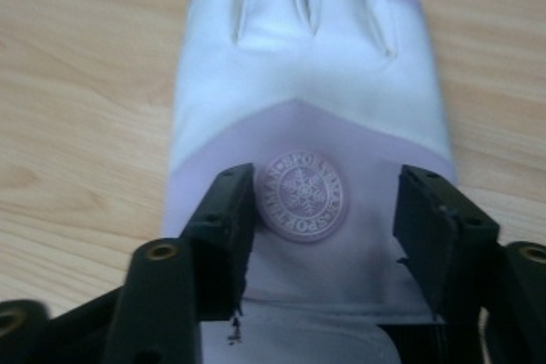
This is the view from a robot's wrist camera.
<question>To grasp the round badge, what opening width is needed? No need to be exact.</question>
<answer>3 cm</answer>
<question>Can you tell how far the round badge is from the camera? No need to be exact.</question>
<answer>10 cm</answer>
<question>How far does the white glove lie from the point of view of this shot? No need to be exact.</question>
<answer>11 cm</answer>
